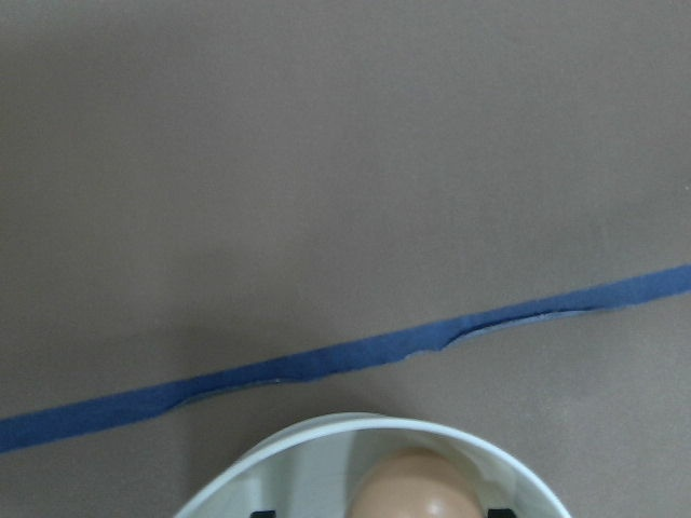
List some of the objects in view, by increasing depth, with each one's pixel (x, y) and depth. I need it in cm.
brown egg: [417, 482]; 14.9 cm
blue tape strip: [92, 416]; 15.5 cm
white bowl: [313, 467]; 15.9 cm

